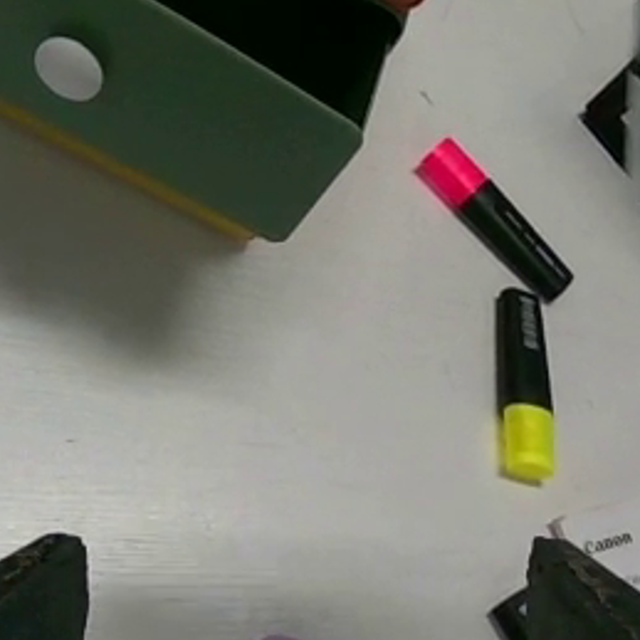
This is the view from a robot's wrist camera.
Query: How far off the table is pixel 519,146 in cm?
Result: Its height is 0.0 centimeters.
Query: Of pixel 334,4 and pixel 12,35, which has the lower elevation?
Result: Pixel 12,35 is lower.
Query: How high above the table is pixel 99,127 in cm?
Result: Its height is 8.4 centimeters.
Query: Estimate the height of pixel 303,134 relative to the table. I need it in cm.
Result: It's 12.9 centimeters up.
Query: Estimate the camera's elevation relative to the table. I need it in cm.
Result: It's 35.2 centimeters up.
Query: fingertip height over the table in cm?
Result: The tips are 22.2 centimeters up.
